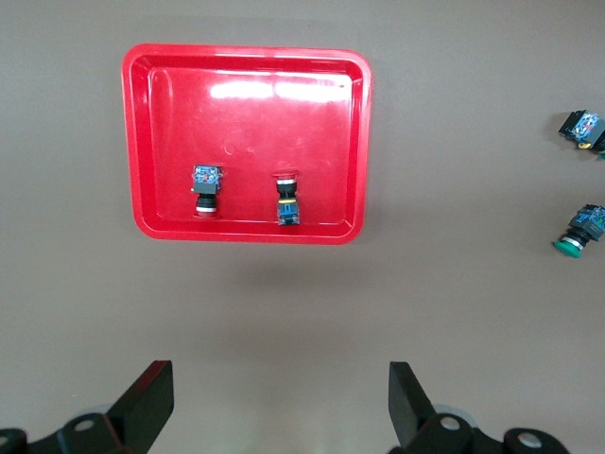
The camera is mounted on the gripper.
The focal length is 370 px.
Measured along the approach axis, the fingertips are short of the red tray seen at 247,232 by 37.7 cm.
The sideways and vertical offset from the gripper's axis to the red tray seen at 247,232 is 7.6 cm to the left and 2.8 cm up.
